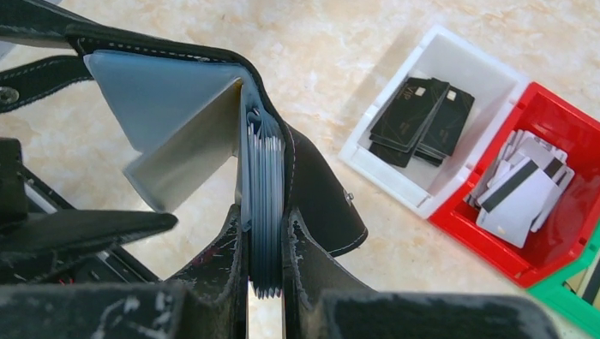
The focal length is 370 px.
What's the camera's distance to the card holder @ (173, 108) in cm?
15 cm
What's the camera's distance to pixel (502, 31) in cm?
51 cm
What's the camera's distance to pixel (444, 84) in cm?
45 cm
What's the camera's distance to pixel (516, 14) in cm?
52 cm
What's the camera's distance to pixel (272, 25) in cm?
50 cm
What's the camera's distance to pixel (34, 115) in cm?
46 cm
How far is pixel (444, 84) to the card holder @ (173, 108) in cm?
39 cm
